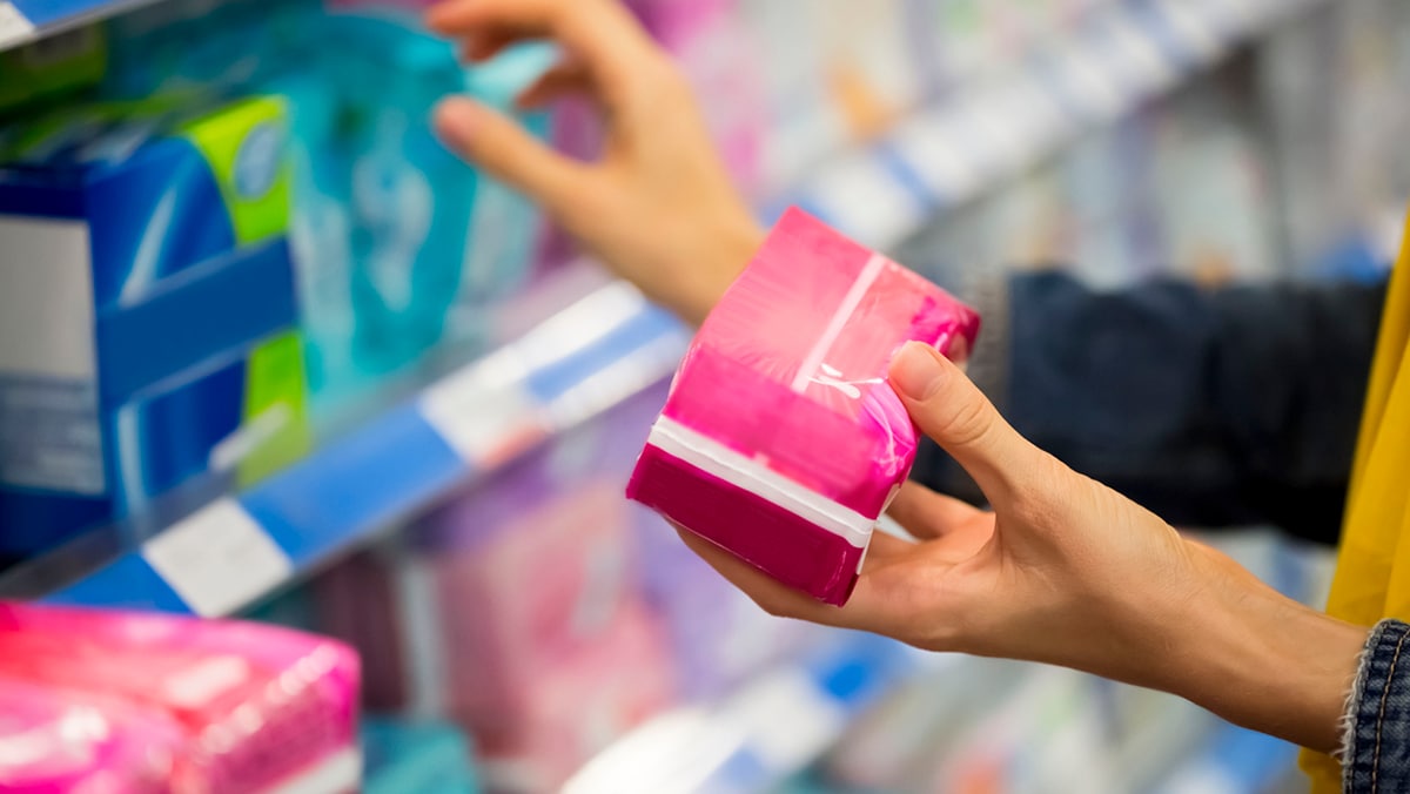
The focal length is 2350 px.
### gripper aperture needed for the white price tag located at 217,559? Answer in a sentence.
It measures about 62 millimetres.

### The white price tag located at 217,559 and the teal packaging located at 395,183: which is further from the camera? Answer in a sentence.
The teal packaging, it's more distant.

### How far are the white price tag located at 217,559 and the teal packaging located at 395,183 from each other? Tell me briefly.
Looks like 265 millimetres.

